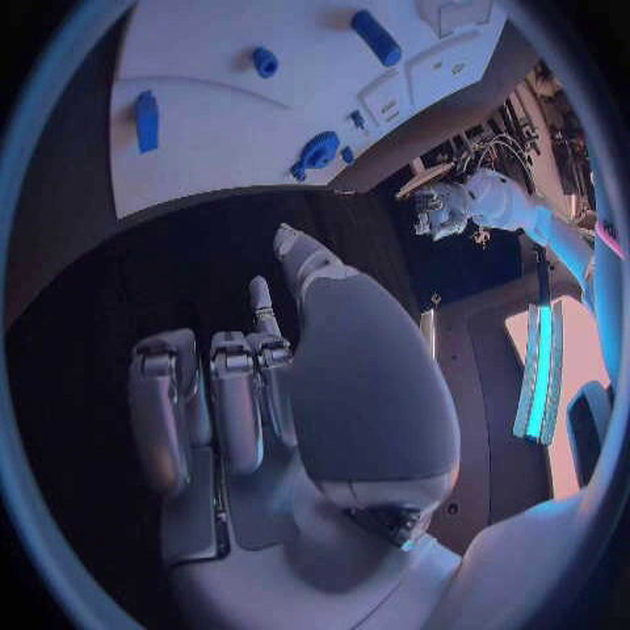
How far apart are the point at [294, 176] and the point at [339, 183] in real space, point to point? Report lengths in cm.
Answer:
23
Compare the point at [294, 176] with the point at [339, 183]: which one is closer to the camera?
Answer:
point at [294, 176]
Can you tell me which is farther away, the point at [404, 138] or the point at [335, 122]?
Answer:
point at [404, 138]
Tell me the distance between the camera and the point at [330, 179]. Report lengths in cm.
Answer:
36
